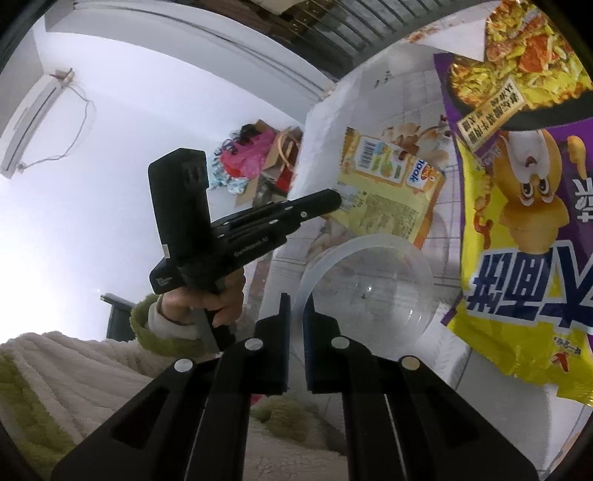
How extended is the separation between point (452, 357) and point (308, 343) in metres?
0.109

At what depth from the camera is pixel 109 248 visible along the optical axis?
1.111 metres

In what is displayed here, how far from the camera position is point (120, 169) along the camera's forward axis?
3.750ft

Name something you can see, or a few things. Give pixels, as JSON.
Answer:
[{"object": "clear round plastic bowl", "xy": [365, 281]}]

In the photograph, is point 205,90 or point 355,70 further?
point 205,90

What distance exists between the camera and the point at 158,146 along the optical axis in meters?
1.266

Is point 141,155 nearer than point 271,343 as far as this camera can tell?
No

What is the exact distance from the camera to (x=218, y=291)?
0.668 ft

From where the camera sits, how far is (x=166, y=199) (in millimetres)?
149

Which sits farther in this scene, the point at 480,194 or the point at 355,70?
the point at 355,70

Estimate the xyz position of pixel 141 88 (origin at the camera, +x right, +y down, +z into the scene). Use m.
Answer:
(-0.974, -1.000, 0.950)

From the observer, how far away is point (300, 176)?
1.353ft

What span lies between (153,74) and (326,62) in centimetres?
179.5

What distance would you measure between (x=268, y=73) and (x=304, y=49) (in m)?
1.225

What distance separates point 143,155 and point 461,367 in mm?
1736

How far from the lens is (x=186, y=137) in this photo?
1.358 m

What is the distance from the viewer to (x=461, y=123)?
10.5cm

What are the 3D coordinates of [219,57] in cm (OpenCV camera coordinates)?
(-41.2, -104.6, 89.8)
